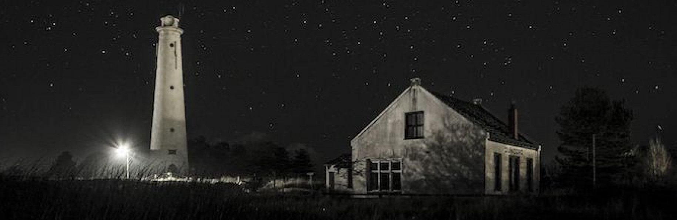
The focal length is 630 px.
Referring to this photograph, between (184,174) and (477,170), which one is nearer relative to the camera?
(184,174)

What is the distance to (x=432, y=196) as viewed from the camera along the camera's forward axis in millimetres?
23389

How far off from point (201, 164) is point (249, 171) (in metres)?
47.2

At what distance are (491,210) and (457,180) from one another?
28.4 ft

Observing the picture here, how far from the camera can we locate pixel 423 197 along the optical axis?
2410 centimetres

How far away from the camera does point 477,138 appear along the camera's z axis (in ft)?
87.6

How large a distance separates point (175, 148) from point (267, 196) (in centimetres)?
2622

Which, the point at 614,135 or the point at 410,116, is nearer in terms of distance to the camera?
the point at 410,116

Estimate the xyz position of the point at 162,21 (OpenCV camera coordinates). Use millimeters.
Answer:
(-12699, -6402, 45634)

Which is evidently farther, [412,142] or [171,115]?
[171,115]

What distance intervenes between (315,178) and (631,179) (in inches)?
885

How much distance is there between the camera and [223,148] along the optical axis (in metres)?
79.3

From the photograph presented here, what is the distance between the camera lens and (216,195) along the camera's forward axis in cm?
1341

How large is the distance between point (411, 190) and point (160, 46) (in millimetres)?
23946

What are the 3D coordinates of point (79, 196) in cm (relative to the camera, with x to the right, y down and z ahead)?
(-453, 151, 1101)

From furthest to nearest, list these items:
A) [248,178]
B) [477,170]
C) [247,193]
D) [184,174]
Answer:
[248,178], [477,170], [247,193], [184,174]

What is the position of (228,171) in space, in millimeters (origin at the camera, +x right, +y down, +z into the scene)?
(-10386, 5772, 59593)

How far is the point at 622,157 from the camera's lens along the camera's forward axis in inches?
1669

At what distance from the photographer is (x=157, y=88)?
4390cm

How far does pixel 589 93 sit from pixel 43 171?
132 feet

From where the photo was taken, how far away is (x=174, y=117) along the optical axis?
4406 centimetres

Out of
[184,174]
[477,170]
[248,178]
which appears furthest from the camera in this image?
[248,178]

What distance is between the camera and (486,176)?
86.7 ft
